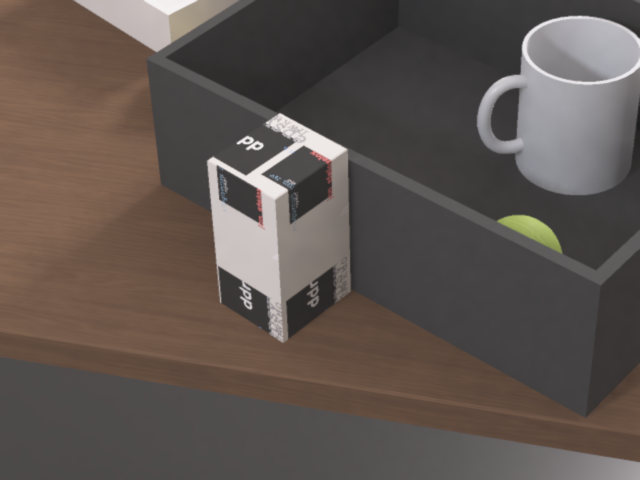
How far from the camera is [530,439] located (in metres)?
1.109

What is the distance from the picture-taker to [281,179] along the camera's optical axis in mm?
1082

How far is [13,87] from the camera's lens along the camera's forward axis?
1.401m

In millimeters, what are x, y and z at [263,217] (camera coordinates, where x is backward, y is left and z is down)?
(-1088, 38, -15)

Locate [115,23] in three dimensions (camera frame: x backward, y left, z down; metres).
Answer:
(-1.466, 0.184, -0.195)

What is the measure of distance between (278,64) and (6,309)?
1.018 feet

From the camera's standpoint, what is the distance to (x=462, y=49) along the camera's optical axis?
1412 mm

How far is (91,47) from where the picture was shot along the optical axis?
1444mm

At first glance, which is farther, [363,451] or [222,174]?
[363,451]

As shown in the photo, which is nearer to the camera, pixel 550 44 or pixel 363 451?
pixel 550 44

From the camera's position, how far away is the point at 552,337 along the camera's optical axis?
1070 millimetres

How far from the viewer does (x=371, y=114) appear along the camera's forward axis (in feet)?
4.434

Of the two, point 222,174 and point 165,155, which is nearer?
point 222,174

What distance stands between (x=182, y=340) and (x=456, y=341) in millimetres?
194

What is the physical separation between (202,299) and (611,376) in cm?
30.1

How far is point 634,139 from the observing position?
131.6cm

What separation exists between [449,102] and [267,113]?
0.822 ft
